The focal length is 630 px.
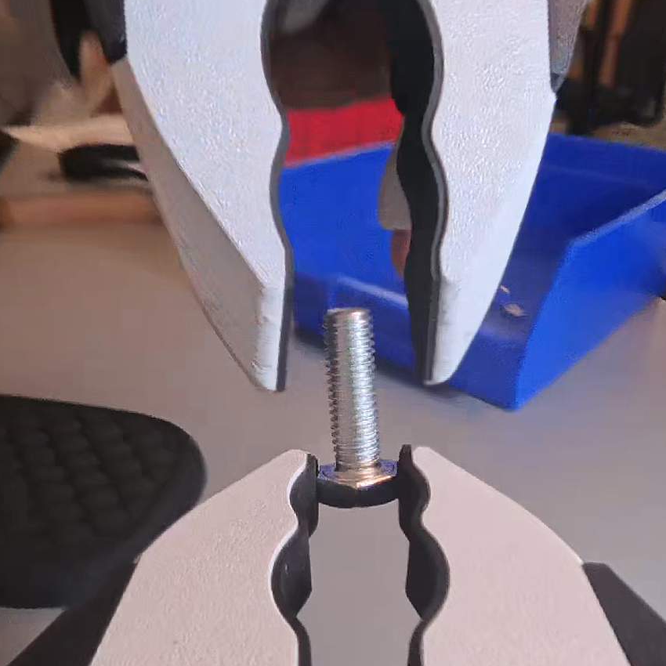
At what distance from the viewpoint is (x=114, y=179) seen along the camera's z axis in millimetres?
737

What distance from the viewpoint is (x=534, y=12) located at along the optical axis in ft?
0.42

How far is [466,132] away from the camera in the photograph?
4.86 inches

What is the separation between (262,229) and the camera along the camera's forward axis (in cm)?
11.4

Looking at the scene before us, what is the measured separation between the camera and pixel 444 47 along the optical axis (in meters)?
0.12

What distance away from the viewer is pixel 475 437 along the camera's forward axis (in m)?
0.35

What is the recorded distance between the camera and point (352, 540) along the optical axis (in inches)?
10.89

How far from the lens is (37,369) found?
0.42 metres
